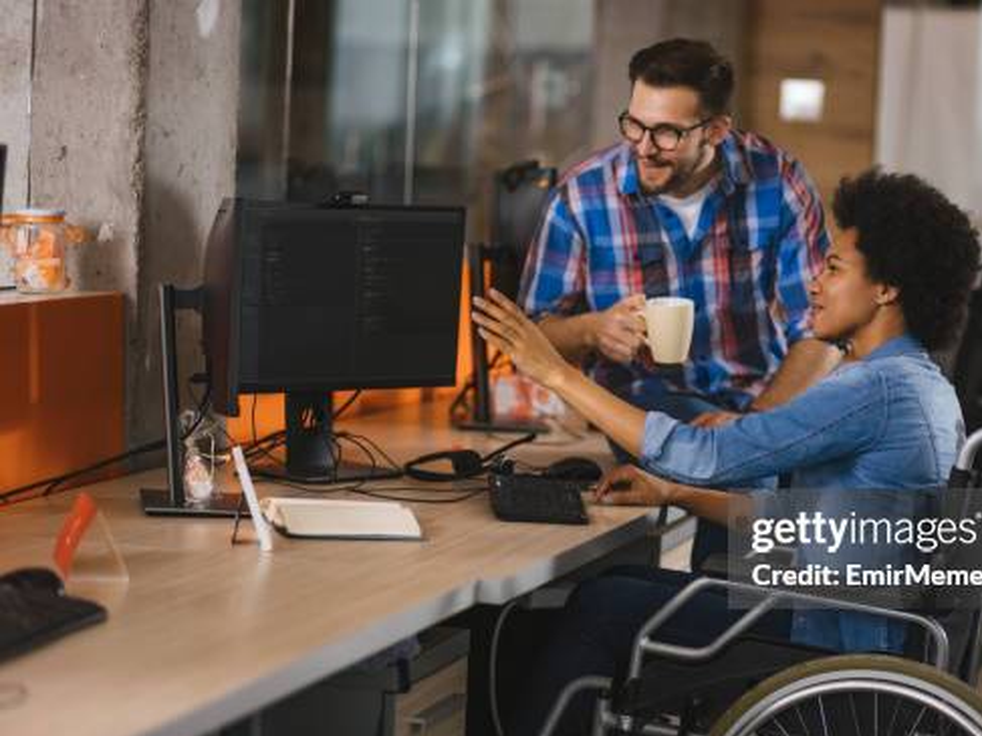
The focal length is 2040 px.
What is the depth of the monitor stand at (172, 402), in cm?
335.4
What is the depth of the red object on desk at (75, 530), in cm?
268.4
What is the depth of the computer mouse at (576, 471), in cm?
390.2
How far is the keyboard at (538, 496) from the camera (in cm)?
354.6
